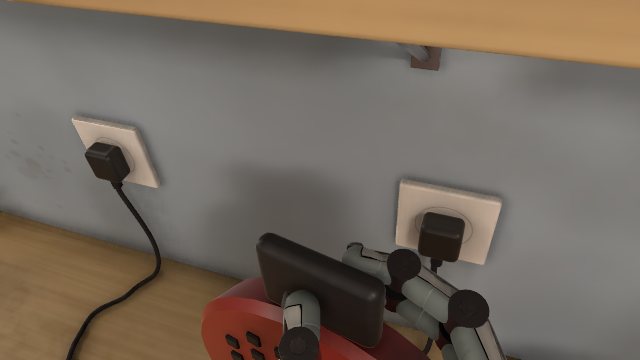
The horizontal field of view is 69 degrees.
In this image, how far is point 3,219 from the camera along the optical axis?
29.13 inches

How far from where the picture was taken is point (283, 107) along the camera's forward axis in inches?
15.62

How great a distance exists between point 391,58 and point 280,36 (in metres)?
0.09

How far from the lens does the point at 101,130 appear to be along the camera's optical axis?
495 mm

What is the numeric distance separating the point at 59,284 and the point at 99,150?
0.26 m

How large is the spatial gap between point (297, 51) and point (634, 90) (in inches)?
8.89

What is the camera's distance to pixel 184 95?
0.43 metres

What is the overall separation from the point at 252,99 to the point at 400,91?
131 millimetres

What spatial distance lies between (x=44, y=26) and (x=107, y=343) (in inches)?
14.58

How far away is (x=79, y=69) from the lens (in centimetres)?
45.6

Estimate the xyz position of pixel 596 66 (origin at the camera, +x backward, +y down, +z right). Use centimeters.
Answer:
(-28.6, -7.0, 17.0)

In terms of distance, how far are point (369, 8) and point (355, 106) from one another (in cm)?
29.2

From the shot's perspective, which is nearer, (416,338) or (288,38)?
(288,38)

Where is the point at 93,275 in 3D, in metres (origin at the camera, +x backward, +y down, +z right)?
(-0.648, 0.133, -0.315)

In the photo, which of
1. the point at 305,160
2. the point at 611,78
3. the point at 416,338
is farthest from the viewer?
the point at 416,338

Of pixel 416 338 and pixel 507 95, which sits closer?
pixel 507 95

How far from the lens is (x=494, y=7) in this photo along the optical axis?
0.07 m

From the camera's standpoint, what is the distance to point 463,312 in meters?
0.20

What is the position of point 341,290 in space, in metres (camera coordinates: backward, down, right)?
(-0.214, 0.051, 0.010)

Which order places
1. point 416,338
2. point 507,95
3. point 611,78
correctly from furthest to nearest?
point 416,338, point 507,95, point 611,78

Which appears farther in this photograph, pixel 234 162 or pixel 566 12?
pixel 234 162

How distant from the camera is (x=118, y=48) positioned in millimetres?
418

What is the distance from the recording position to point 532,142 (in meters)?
0.34
